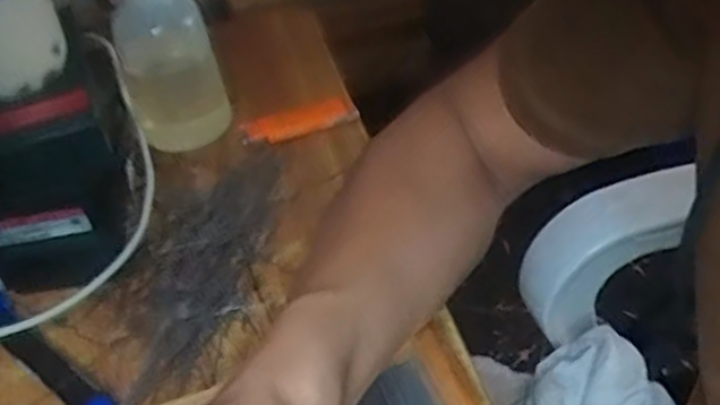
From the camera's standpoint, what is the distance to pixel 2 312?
1.311ft

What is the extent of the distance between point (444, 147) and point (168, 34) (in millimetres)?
202

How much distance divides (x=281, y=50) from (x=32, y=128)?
258mm

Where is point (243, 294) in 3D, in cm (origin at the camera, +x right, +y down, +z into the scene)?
(-6.4, 5.1, 41.1)

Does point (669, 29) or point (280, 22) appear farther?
point (280, 22)

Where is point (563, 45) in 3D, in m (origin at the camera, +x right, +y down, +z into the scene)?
(0.091, -0.070, 0.338)

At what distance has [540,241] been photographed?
611 mm

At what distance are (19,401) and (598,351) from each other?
0.356 meters

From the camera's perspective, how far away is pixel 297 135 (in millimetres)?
505

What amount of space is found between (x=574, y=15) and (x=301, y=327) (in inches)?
7.22

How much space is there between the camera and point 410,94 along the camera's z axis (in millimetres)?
1797

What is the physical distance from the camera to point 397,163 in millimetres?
370

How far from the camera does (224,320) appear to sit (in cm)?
39.6

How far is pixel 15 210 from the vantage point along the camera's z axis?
395mm

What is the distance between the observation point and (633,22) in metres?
0.306

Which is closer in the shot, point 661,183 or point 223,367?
point 223,367

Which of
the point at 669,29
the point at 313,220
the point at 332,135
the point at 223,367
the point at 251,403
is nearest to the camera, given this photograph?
the point at 251,403

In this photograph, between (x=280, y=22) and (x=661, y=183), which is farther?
(x=280, y=22)

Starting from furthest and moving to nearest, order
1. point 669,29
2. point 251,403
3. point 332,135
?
point 332,135, point 669,29, point 251,403

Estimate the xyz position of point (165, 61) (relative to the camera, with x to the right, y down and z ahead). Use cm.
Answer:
(-12.6, -9.1, 48.4)

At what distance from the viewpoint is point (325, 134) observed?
1.656 feet

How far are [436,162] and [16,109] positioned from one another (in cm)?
22.0

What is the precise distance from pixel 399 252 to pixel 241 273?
130mm
